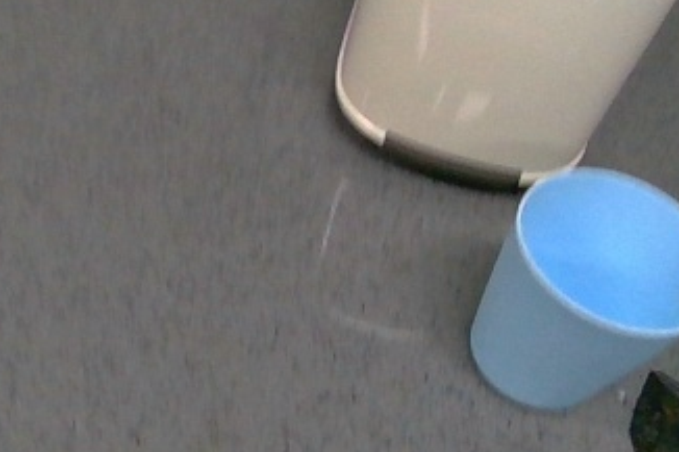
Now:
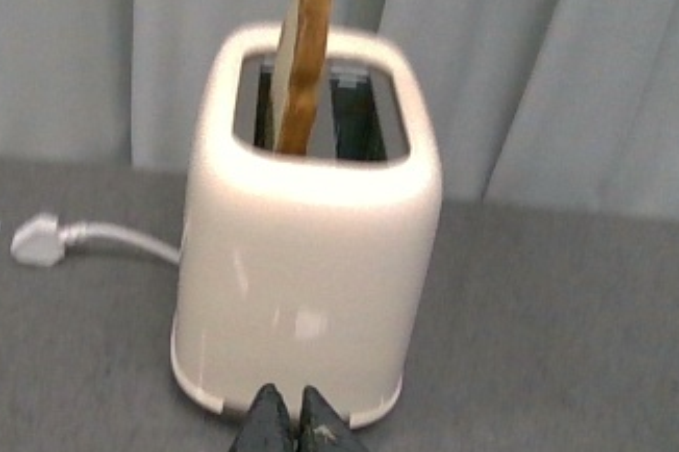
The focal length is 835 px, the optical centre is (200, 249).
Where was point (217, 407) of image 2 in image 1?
[378, 138]
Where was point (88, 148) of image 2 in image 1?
out of view
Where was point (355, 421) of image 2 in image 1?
[524, 180]
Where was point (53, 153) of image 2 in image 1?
out of view
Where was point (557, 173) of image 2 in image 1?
out of view
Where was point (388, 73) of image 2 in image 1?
out of view
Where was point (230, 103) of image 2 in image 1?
out of view
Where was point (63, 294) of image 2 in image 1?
out of view
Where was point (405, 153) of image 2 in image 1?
out of view
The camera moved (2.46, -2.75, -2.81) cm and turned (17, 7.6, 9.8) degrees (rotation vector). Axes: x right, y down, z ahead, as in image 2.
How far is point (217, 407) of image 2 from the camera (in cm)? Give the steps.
Same point in image 1: (378, 138)
Lens distortion: small
Without the rotation = (378, 138) rotated by (-17, -7.6, -9.8) degrees = (265, 368)
Disparity in x = 265 - 217 = 48 px
Pixels from centre = 265 - 200 = 65 px
Depth = (focal length · move right - pixels from centre · move ahead) / disparity = (835 · 2.46 - 65 · (-2.81)) / 48 = (2054.1 - (-182.65)) / 48 = 2236.75 / 48 = 46.6 cm
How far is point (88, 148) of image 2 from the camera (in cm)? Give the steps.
Same point in image 1: out of view, so can't triangulate
Depth by eye ≈ 74.4 cm
